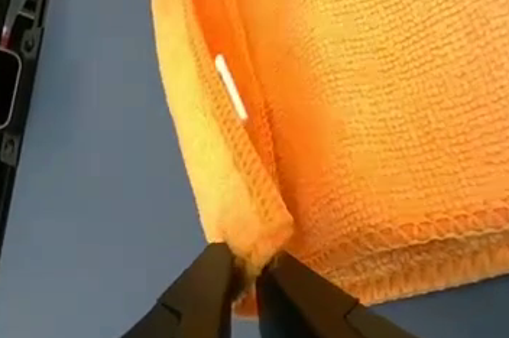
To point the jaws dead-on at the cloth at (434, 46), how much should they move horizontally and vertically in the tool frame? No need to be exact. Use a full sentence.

Aligning the claw with the cloth at (434, 46) in the gripper's frame takes 4 centimetres to the right and 5 centimetres up.

